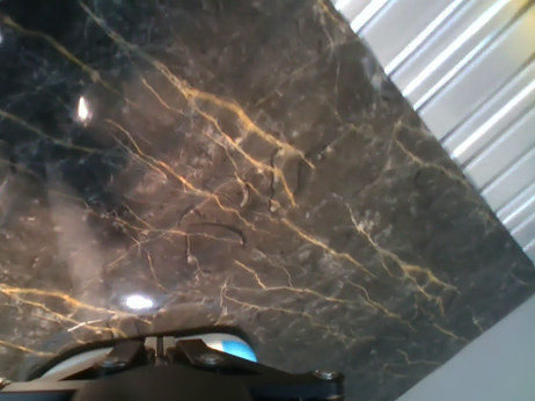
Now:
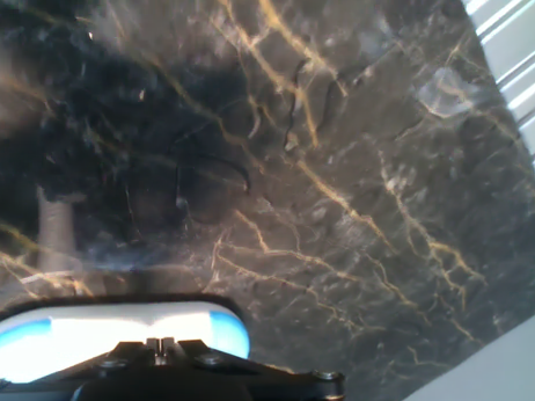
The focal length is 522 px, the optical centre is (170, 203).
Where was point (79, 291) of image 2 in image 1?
[115, 335]
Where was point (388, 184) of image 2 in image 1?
[358, 227]
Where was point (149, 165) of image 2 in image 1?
[165, 235]
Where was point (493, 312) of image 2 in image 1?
[472, 314]
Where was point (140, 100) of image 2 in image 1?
[154, 191]
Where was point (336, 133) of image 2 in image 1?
[309, 195]
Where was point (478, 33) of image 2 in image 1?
[415, 108]
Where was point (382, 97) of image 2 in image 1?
[343, 165]
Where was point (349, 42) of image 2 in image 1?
[310, 131]
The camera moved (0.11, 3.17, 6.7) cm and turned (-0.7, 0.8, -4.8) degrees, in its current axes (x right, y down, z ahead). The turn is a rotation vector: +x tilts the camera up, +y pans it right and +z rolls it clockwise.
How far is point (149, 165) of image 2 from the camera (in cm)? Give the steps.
Match in image 1: (165, 235)
Lens distortion: small
Without the rotation = (165, 235) rotated by (0.7, -0.8, 4.8) degrees = (155, 228)
Shift in y = 228 - 165 = 63 px
Pixels from centre = 228 - 203 = 25 px
Depth = (focal length * move down - pixels from centre * move ahead) / shift = (522 * 3.17 - 25 * 6.7) / 63 = (1654.74 - 167.5) / 63 = 1487.24 / 63 = 23.6 cm
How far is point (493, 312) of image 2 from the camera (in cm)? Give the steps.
Match in image 1: (472, 314)
Lens distortion: small
Without the rotation = (472, 314) rotated by (0.7, -0.8, 4.8) degrees = (452, 331)
Shift in x = 452 - 493 = -41 px
Pixels from centre = 452 - 170 = 282 px
Depth = (focal length * move right - pixels from centre * move ahead) / shift = (522 * 0.11 - 282 * 6.7) / (-41) = (57.42 - 1889.4) / (-41) = -1831.98 / (-41) = 44.7 cm
